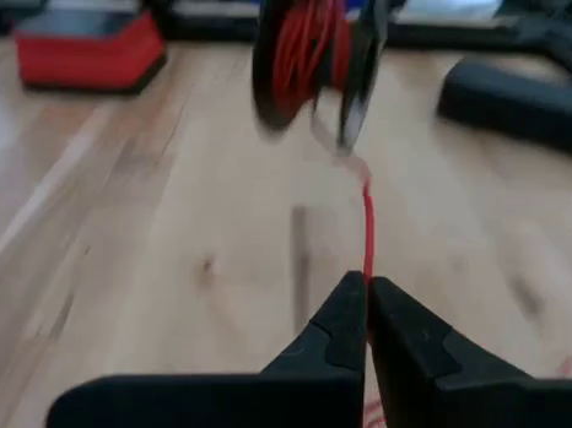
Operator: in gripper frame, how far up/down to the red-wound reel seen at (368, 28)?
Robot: It's 3 inches up.
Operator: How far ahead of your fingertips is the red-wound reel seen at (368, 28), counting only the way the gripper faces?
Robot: 3 inches from the fingertips.
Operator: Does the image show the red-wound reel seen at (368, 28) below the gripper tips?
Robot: No.
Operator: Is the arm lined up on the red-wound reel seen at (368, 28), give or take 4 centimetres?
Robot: No
